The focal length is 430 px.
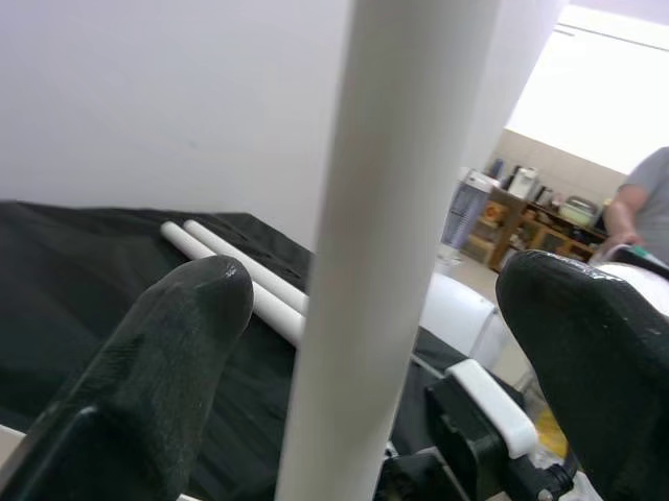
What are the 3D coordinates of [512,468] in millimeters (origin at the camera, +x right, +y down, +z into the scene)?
(68, 87, 167)

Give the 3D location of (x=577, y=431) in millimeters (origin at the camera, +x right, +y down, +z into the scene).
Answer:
(41, 32, 74)

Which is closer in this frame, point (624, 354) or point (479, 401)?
point (624, 354)

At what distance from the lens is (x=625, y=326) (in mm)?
67

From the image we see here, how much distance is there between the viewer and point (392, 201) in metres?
0.075

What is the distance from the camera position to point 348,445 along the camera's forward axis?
0.306 ft

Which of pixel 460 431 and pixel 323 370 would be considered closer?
pixel 323 370

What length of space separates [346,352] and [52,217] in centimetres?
62.7

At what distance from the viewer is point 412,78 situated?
6.9cm

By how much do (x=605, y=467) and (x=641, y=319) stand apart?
24mm

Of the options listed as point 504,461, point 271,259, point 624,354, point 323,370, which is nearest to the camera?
point 624,354

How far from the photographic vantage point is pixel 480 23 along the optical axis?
68mm

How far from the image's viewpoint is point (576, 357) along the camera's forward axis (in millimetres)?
76

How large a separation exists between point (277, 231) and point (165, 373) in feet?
2.780

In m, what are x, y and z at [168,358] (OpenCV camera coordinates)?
(-0.026, 0.017, 0.064)

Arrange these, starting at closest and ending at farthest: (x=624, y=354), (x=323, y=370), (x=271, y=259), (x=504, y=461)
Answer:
(x=624, y=354), (x=323, y=370), (x=504, y=461), (x=271, y=259)

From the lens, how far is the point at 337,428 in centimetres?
9.2

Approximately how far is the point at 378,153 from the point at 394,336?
1.52 inches

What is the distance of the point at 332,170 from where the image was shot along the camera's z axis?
0.080 metres

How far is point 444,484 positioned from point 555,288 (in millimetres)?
131

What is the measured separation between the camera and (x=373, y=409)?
0.093 m
